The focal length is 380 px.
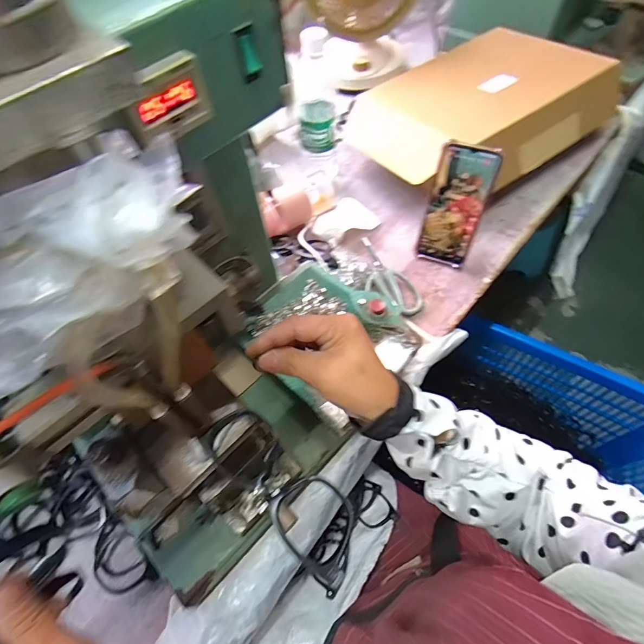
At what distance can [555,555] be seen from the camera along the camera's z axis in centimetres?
29.7

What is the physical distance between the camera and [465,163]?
514 millimetres

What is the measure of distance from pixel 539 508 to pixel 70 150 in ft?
1.234

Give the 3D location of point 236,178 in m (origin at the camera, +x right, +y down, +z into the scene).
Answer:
(-0.079, -0.133, 0.356)

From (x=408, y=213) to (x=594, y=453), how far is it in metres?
0.909

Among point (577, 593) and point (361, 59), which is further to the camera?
point (361, 59)

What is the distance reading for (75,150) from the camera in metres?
0.142

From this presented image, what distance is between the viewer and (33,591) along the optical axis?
0.705ft

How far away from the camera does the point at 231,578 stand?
393 millimetres

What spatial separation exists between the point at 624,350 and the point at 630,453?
1.746 feet

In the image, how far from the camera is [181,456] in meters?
0.285

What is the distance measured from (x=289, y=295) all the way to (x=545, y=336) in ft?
3.957

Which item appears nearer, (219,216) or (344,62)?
(219,216)

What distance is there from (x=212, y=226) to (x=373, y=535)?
17.75 inches

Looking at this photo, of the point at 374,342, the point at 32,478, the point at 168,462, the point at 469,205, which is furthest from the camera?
the point at 469,205

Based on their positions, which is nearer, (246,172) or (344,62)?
(246,172)

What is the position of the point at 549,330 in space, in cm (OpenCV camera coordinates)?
(84.1, 3.1, 141.8)

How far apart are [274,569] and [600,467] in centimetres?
105.9

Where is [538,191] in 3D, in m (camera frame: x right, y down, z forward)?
(0.373, -0.225, 0.662)

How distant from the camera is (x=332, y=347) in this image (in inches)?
11.17

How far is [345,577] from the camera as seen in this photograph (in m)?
0.502

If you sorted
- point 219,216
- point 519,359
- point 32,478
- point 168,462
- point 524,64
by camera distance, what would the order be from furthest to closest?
point 519,359 > point 524,64 > point 219,216 > point 168,462 > point 32,478

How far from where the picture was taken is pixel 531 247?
1.379 m
